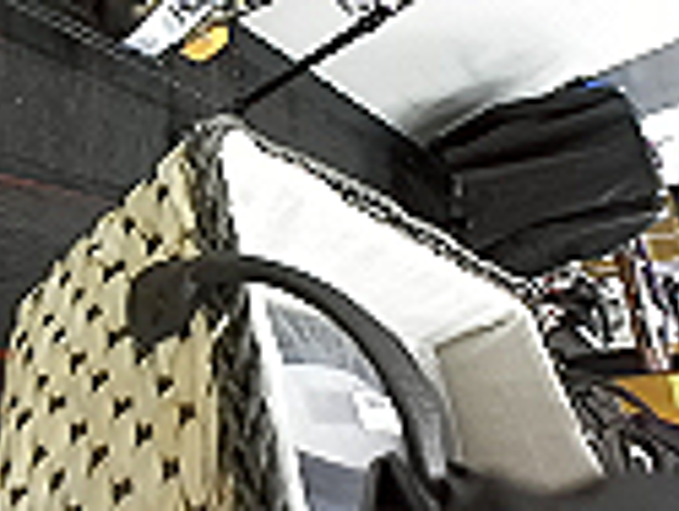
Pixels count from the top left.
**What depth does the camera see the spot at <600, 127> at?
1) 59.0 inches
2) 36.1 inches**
1) 59.0 inches

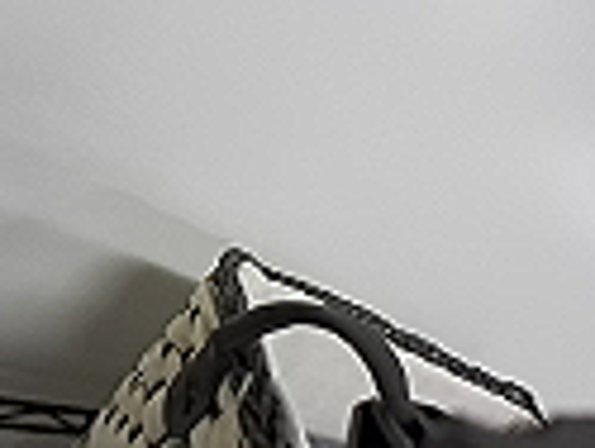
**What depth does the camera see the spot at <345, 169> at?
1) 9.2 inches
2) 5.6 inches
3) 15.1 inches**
3) 15.1 inches

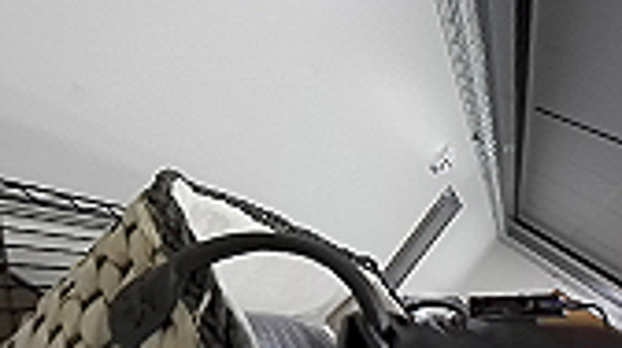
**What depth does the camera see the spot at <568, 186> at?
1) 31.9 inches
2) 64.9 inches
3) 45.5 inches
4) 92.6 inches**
4) 92.6 inches

